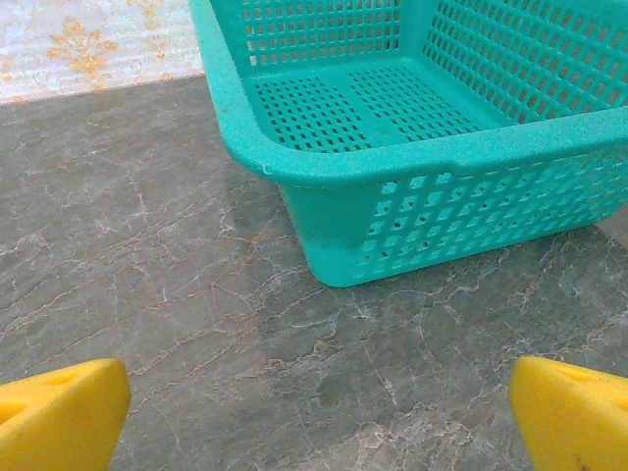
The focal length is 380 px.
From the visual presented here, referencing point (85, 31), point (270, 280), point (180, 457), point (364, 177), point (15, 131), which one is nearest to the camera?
point (364, 177)

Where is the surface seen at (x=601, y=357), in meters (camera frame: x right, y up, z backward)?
(0.134, -0.059, -0.180)

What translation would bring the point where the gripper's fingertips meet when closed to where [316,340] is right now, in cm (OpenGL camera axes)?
(-0.1, -1.8, -9.3)

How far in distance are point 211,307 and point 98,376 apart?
0.119 m

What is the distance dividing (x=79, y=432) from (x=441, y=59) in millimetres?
418

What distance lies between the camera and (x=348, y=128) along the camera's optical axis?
326 mm

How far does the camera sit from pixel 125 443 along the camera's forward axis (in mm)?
154

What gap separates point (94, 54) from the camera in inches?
14.68

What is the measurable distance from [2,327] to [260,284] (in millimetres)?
130

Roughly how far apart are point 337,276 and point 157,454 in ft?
0.349

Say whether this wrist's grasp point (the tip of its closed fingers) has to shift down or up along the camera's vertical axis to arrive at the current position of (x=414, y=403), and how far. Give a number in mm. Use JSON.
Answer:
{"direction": "down", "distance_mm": 39}

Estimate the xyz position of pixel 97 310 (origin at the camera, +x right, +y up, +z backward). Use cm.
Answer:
(-11.5, -4.1, -19.9)

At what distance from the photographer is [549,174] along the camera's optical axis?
155 millimetres

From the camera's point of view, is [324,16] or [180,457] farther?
[324,16]

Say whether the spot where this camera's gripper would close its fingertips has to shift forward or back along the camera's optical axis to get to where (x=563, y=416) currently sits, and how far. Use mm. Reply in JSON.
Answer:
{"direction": "back", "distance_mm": 18}

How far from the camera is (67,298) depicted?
20.4 cm

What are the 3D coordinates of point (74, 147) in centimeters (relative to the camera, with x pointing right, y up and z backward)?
(-19.9, 6.9, -31.0)

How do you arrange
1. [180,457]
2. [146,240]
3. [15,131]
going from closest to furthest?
1. [180,457]
2. [146,240]
3. [15,131]

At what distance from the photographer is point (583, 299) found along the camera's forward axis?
20.3 centimetres

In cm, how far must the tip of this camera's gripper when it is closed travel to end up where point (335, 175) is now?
5.2

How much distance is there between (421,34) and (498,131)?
1.142 feet

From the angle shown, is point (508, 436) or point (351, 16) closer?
point (508, 436)

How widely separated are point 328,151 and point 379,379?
0.182 metres

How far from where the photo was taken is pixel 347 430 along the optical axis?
6.20 inches

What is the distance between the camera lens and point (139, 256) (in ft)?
0.739

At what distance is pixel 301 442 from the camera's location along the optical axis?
15.4cm

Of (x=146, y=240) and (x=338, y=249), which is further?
(x=146, y=240)
